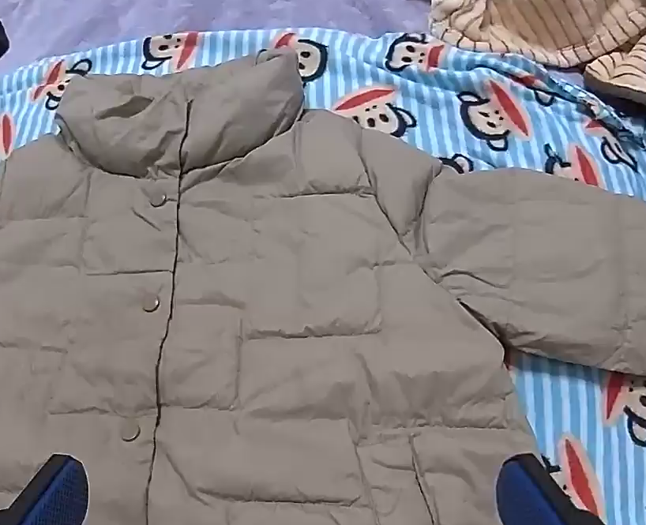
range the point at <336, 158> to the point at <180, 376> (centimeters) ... 22
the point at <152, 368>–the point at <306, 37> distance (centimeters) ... 41
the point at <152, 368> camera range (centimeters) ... 32
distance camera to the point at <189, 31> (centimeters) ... 54
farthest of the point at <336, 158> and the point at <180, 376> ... point at <336, 158>
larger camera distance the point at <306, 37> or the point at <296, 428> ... point at <306, 37>
